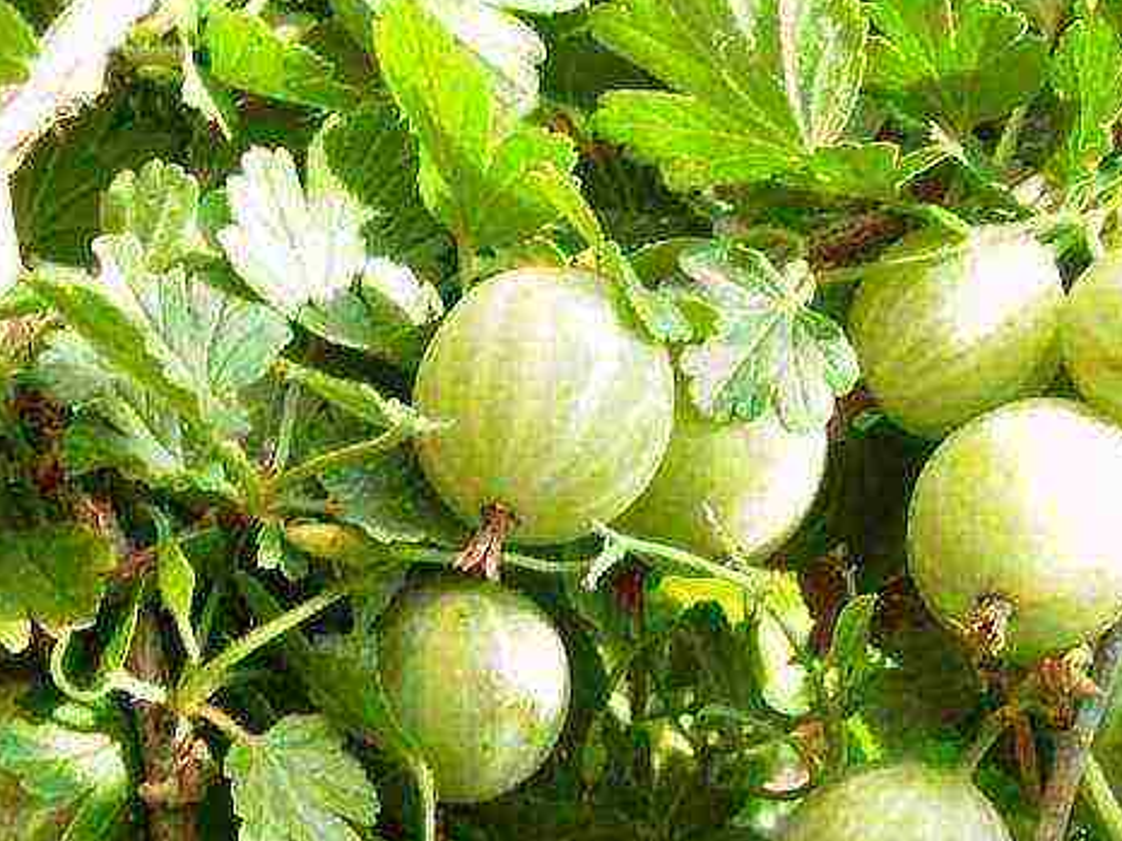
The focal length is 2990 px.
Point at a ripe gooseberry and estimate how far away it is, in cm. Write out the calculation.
Position in the image: (542, 403)
Edge pixels: (530, 266), (557, 543)
Apparent span = √((557 − 530)² + (543 − 266)²) = 278 px
Actual span ≈ 2.0 cm
Distance from the camera = focal length × actual span ÷ apparent span = 2990 × 2.0 ÷ 278 = 21.5 cm
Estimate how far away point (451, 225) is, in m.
0.23
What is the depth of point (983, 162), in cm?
23.7
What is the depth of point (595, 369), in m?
0.22
